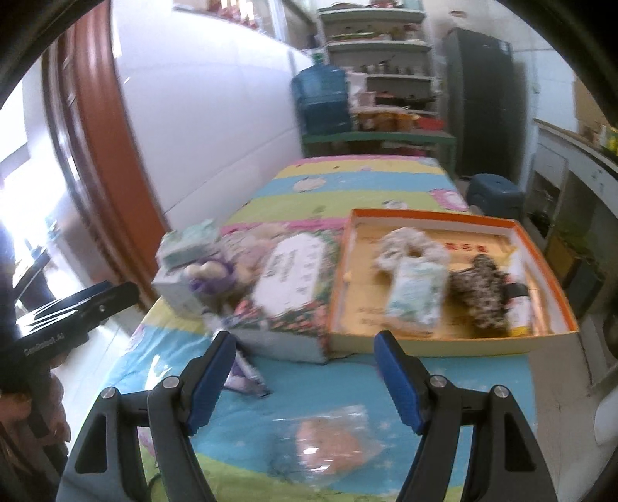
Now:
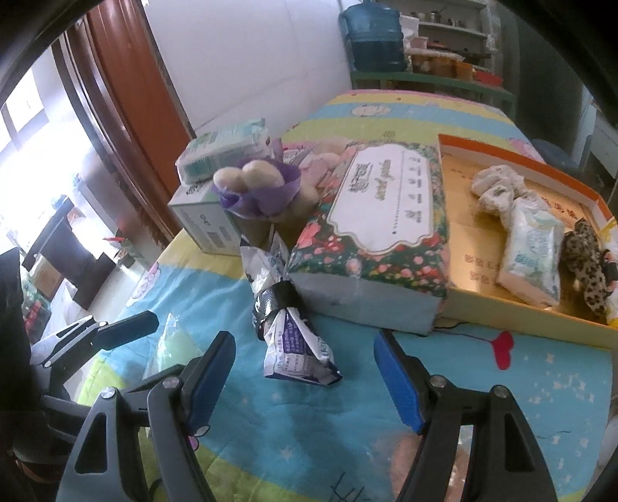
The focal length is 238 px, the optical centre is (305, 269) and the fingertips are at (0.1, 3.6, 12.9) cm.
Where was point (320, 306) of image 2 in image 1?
[253, 348]
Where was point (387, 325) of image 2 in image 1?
[296, 359]
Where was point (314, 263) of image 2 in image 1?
[243, 323]
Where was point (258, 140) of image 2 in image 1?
[211, 240]
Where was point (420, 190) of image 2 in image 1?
[311, 271]
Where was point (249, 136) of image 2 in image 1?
[204, 237]
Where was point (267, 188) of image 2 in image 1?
[217, 279]
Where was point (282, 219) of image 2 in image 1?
[229, 294]
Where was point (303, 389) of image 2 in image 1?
[247, 401]
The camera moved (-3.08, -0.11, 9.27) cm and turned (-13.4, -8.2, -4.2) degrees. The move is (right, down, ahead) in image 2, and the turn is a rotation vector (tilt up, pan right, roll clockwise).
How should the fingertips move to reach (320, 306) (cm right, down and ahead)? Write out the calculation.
Match in image 1: (253, 348)
Lens distortion: too large to triangulate
Depth ~ 14.7 cm
Right of the camera = (x - centre x) * depth / focal length = (320 - 305) * 14.7 / 238 = 0.9 cm
Down from the camera = (y - centre y) * depth / focal length = (306 - 269) * 14.7 / 238 = 2.3 cm
From the fingertips = (right, down, depth) - fingertips = (0.9, 2.3, 14.7) - (0.1, 3.6, 12.9) = (0.8, -1.3, 1.8) cm
Between the fingers? no
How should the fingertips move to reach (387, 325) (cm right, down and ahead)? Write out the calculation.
Match in image 1: (296, 359)
Lens distortion: too large to triangulate
Depth ~ 13.7 cm
Right of the camera ~ 5.0 cm
Down from the camera ~ 3.4 cm
From the fingertips = (right, down, depth) - fingertips = (5.0, 3.4, 13.7) - (0.1, 3.6, 12.9) = (4.9, -0.2, 0.8) cm
Between the fingers? maybe
